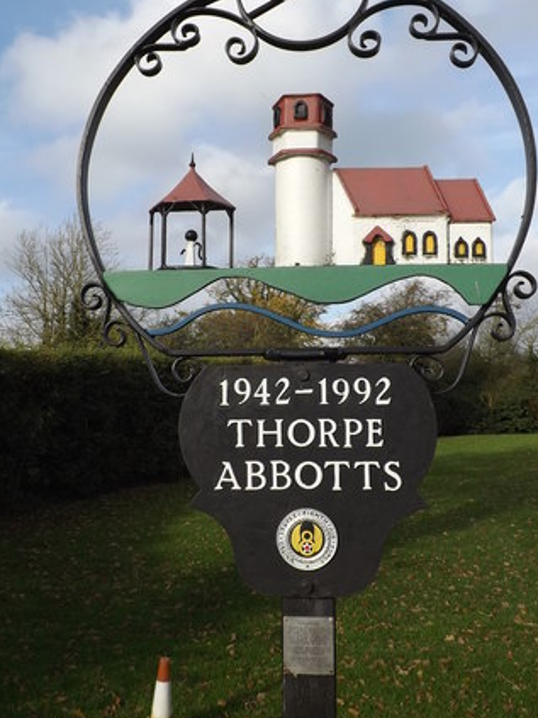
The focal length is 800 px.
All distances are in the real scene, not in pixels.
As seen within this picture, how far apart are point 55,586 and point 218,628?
2584 mm

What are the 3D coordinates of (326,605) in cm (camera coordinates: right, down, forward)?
(22, 94, 308)

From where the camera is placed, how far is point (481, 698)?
259 inches

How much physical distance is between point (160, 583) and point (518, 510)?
7.48 metres

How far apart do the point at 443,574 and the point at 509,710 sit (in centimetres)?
412

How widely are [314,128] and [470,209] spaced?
81 cm

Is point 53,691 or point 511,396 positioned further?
point 511,396

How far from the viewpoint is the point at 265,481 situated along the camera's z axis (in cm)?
309

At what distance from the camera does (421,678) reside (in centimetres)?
695

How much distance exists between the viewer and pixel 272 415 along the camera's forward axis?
3103mm

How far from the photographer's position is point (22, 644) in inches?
301

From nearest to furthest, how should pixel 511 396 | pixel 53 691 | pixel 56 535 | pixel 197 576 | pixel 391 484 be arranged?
pixel 391 484
pixel 53 691
pixel 197 576
pixel 56 535
pixel 511 396

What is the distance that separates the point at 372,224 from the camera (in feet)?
10.8

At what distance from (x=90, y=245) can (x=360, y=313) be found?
7.40 ft

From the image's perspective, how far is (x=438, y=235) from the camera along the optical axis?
11.1 ft

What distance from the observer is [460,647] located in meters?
7.77

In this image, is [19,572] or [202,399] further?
[19,572]

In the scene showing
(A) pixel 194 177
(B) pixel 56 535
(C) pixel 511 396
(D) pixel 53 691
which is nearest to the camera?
(A) pixel 194 177

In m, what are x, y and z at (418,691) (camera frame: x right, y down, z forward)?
(1.22, 2.72, 6.65)

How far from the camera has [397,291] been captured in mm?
3853

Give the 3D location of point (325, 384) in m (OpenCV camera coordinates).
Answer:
(0.22, 0.10, 3.10)

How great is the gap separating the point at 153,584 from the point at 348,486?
294 inches

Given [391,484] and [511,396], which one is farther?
[511,396]
